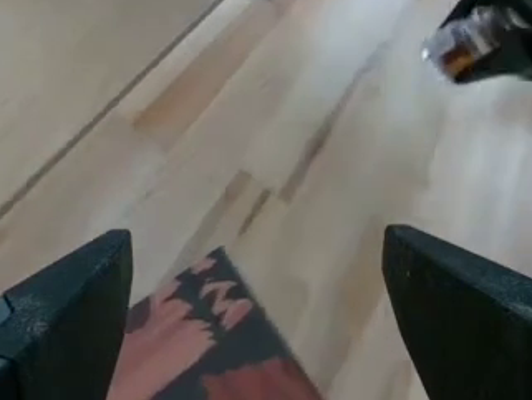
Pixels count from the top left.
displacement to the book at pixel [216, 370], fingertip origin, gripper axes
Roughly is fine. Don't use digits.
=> left: zero centimetres / down: sixteen centimetres / forward: fourteen centimetres
